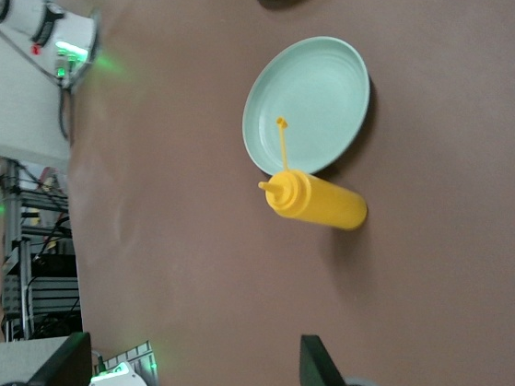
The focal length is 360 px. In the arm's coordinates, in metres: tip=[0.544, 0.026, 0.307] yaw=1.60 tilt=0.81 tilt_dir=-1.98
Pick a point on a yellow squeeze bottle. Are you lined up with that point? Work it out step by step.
Yellow squeeze bottle: at (297, 194)
Going straight down, the gripper lands at: (406, 304)
Offset right in the picture ~ -0.038 m
Offset up in the picture ~ 0.103 m
Picture right, in the arm's axes = (cos(yaw), sin(yaw)) = (cos(1.60), sin(1.60)) = (-0.029, 1.000)
Picture up, in the arm's axes = (-sin(yaw), cos(yaw)) = (-1.000, -0.029)
Move = offset right * picture right + offset up * picture up = -0.038 * (-0.029, 1.000) + 0.103 * (-1.000, -0.029) = (-0.102, -0.041) m
New position = tip + move = (0.544, 0.026) + (-0.102, -0.041) = (0.442, -0.015) m
Length of the move = sqrt((-0.102)**2 + (-0.041)**2) = 0.110 m
Lined up (within 0.02 m)? 0.110 >= 0.02, so no
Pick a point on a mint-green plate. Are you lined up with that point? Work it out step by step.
Mint-green plate: at (315, 84)
Going straight down, the gripper lands at: (406, 304)
Offset right in the picture ~ -0.088 m
Offset up in the picture ~ 0.300 m
Picture right, in the arm's axes = (cos(yaw), sin(yaw)) = (cos(1.60), sin(1.60)) = (-0.029, 1.000)
Picture up, in the arm's axes = (-sin(yaw), cos(yaw)) = (-1.000, -0.029)
Move = offset right * picture right + offset up * picture up = -0.088 * (-0.029, 1.000) + 0.300 * (-1.000, -0.029) = (-0.297, -0.097) m
New position = tip + move = (0.544, 0.026) + (-0.297, -0.097) = (0.247, -0.071) m
Length of the move = sqrt((-0.297)**2 + (-0.097)**2) = 0.312 m
Lined up (within 0.02 m)? 0.312 >= 0.02, so no
